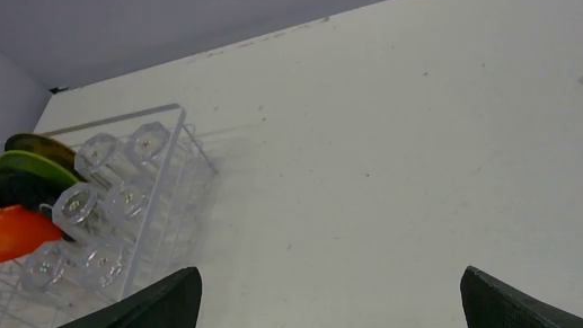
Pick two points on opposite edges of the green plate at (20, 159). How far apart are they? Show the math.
True size ≈ 11.1 cm
Edge pixels: (1, 155), (79, 180)
Size in pixels = √((79 − 1)² + (180 − 155)²) = 82 px
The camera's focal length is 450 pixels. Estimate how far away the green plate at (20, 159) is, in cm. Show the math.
Distance from the camera = focal length × true size / size in pixels = 450 × 11.1 / 82 = 60.9 cm
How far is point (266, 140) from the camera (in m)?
0.653
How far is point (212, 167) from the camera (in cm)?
65.3
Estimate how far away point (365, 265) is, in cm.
49.9
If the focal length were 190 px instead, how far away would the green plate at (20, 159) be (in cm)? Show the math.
Distance from the camera = focal length × true size / size in pixels = 190 × 11.1 / 82 = 25.7 cm
